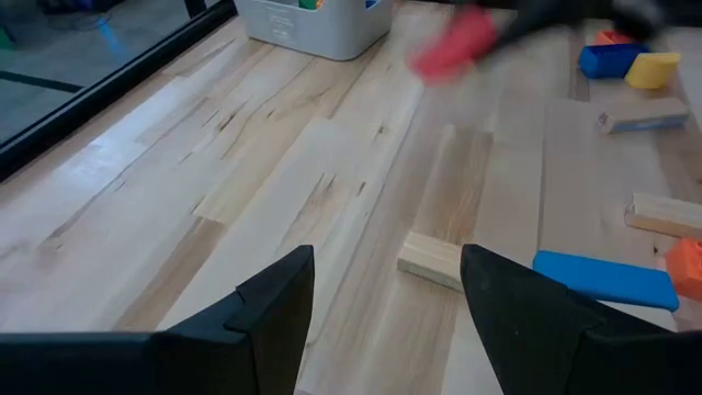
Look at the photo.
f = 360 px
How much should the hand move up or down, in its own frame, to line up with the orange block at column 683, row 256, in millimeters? down 53 millimeters
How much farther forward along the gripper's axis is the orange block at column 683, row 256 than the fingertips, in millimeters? 99 millimeters
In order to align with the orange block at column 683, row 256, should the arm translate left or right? right
